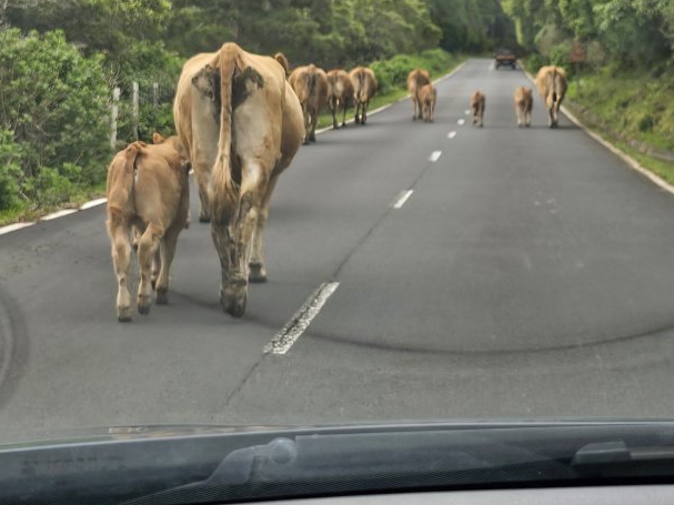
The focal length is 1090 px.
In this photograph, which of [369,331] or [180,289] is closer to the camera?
[369,331]

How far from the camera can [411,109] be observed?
138ft

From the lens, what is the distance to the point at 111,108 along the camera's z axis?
17.7 metres

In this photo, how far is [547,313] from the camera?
25.0ft

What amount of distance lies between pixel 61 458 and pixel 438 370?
12.7 ft

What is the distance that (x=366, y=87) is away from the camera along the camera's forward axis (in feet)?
110

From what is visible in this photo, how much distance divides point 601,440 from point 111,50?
824 inches

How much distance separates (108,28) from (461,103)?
2511 cm

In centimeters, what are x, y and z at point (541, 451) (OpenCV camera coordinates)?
(47, 45, 254)

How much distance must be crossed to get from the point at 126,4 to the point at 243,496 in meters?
20.7

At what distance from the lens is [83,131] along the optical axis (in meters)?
15.5

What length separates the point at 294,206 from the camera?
13.5 m

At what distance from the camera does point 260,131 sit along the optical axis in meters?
8.08

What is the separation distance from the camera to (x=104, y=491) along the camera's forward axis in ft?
7.75

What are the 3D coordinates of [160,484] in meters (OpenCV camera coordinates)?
(-0.38, 0.49, 2.38)

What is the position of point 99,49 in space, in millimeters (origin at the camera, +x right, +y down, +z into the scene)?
(-4913, -4201, 22439)

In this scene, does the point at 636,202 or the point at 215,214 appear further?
the point at 636,202

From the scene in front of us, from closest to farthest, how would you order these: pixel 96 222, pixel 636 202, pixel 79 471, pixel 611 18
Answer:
pixel 79 471
pixel 96 222
pixel 636 202
pixel 611 18

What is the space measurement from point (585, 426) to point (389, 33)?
199ft

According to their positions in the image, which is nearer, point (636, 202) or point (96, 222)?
point (96, 222)

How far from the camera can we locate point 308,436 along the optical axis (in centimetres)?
256

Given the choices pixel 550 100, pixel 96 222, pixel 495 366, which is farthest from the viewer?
pixel 550 100

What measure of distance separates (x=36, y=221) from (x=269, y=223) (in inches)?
99.5
